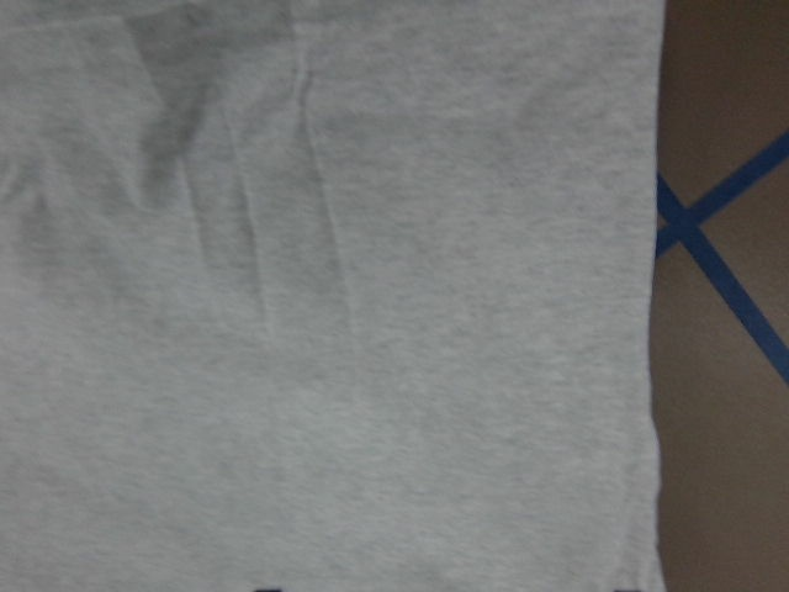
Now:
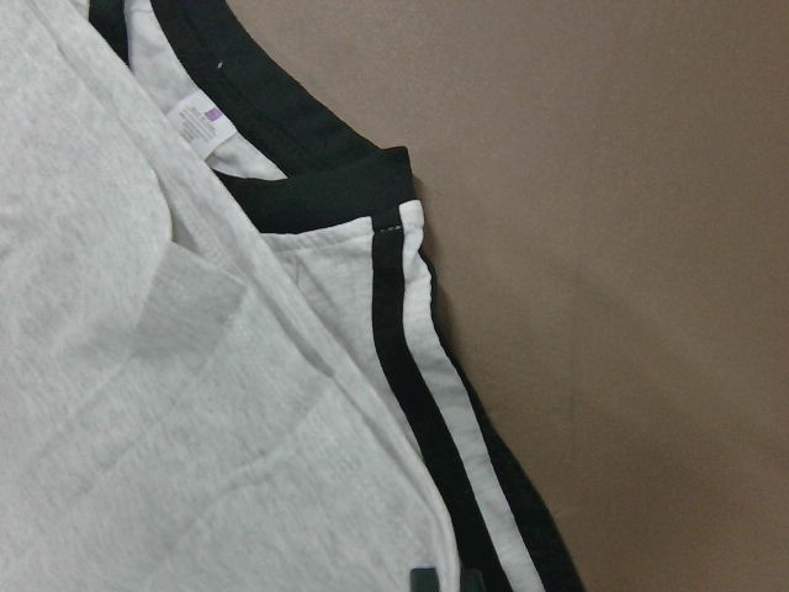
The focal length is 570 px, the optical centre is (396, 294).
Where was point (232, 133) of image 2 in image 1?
out of view
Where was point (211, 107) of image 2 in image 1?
out of view
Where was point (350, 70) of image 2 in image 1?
out of view
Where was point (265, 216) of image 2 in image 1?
out of view
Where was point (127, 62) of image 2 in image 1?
out of view
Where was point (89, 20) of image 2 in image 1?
out of view
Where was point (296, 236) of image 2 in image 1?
out of view
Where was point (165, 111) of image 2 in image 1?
out of view
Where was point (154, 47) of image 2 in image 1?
out of view
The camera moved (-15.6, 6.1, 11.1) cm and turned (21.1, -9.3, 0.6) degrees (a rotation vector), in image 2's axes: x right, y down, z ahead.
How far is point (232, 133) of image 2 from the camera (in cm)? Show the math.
Match in image 1: out of view, so can't triangulate
Depth ≈ 22.1 cm
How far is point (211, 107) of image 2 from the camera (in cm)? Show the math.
Match in image 1: out of view, so can't triangulate
Depth ≈ 22.4 cm
